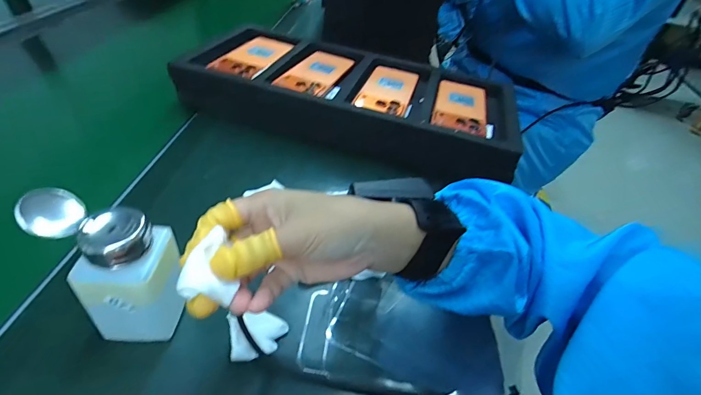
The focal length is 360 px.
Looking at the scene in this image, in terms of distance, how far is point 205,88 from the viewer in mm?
500

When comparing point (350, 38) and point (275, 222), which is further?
point (350, 38)

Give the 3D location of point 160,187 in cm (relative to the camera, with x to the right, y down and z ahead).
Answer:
(-21.3, -1.2, 40.5)

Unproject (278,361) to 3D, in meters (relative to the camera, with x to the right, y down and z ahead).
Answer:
(-0.057, 0.129, 0.283)

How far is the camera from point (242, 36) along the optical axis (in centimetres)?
62.6

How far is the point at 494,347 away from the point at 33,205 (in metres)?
0.351

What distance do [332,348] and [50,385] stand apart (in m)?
0.196

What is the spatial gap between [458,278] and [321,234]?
10.5 cm

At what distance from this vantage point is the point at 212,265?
19.1 cm

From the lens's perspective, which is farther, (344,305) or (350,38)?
(350,38)

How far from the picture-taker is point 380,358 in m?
0.296

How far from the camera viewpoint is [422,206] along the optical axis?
0.241m

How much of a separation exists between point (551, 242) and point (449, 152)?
8.27 inches

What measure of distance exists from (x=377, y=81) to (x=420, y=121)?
13.6 cm

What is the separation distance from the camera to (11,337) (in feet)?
0.889

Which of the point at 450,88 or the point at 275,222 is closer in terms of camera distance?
the point at 275,222

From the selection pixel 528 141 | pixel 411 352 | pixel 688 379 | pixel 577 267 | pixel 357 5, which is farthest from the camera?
pixel 528 141

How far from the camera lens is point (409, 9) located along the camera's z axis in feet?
2.240

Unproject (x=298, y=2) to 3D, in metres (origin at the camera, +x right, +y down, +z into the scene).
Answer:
(-0.150, -0.569, 1.049)

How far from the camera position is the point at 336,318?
1.031 feet

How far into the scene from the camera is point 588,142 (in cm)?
85.1

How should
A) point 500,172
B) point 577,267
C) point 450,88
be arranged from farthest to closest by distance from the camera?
point 450,88
point 500,172
point 577,267

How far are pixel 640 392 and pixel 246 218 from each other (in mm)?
238
